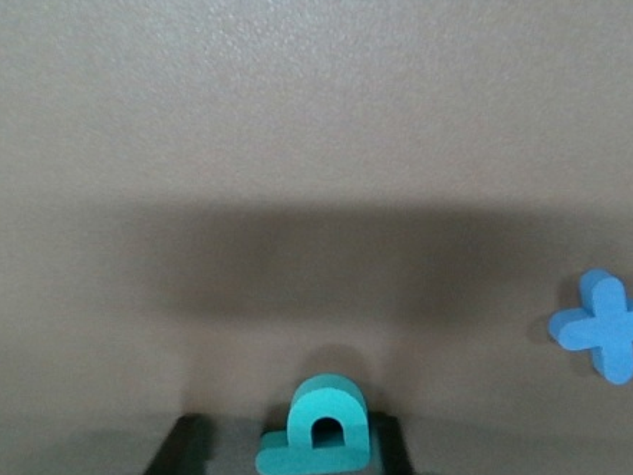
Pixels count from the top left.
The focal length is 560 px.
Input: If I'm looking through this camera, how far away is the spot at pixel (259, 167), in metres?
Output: 0.141 m.
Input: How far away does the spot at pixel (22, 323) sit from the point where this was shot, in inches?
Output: 5.9 in.
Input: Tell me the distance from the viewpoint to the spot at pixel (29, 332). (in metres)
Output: 0.150 m.
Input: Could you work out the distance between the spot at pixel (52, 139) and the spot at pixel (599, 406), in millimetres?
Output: 164 mm.
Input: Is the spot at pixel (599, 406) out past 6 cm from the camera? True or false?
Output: True.
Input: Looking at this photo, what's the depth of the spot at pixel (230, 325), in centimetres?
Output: 15.0 cm.
